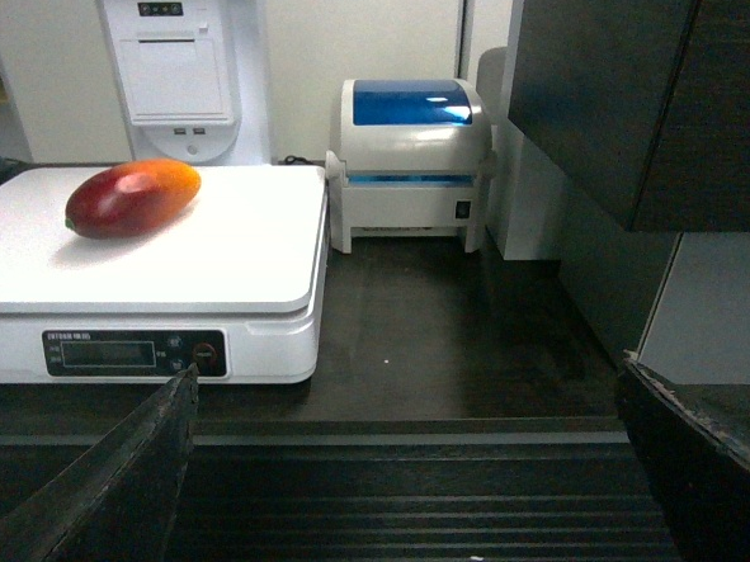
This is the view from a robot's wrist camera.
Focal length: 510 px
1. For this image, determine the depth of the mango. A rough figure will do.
~41cm
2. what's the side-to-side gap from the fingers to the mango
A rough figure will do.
19cm to the left
